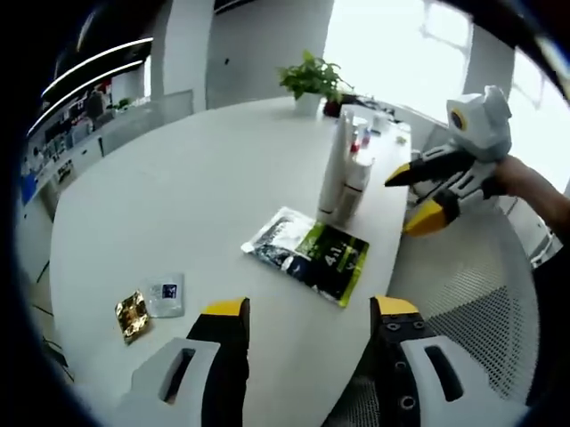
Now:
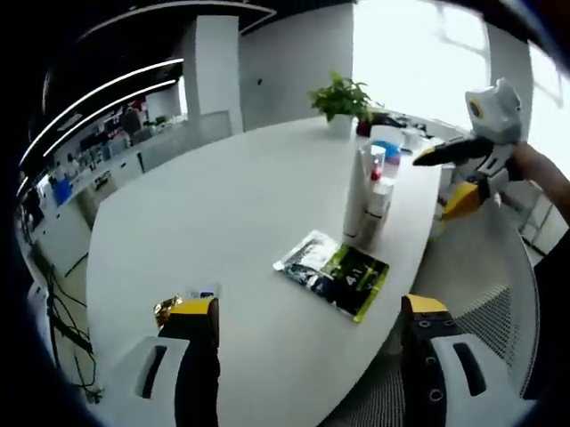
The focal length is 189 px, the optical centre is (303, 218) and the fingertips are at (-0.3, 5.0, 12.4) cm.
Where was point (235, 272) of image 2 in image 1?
[200, 258]
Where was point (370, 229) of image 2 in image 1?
[348, 205]
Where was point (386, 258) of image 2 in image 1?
[364, 235]
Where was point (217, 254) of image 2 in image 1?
[179, 239]
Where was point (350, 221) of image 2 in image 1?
[327, 197]
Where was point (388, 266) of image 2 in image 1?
[368, 244]
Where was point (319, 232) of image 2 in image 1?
[289, 209]
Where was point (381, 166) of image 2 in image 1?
[360, 138]
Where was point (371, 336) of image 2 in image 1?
[359, 322]
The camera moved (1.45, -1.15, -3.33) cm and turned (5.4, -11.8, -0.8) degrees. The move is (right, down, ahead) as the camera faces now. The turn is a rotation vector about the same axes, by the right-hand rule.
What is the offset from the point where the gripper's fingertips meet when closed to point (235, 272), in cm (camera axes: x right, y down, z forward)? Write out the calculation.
Same point in image 1: (200, 258)
Lens distortion: too large to triangulate
Estimated depth ≈ 29.2 cm
Right of the camera ≈ -11.3 cm
Down from the camera ≈ 9.1 cm
Offset = (right, down, depth) - fingertips = (-11.3, 9.1, 29.2) - (-0.3, 5.0, 12.4) = (-11.0, 4.1, 16.8) cm
Is that point where the fingertips would close? no
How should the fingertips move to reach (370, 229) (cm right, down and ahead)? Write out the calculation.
Same point in image 1: (348, 205)
Lens distortion: too large to triangulate
Estimated depth ≈ 29.0 cm
Right of the camera ≈ 10.8 cm
Down from the camera ≈ 1.8 cm
Offset = (right, down, depth) - fingertips = (10.8, 1.8, 29.0) - (-0.3, 5.0, 12.4) = (11.1, -3.2, 16.6) cm
Is that point where the fingertips would close? no
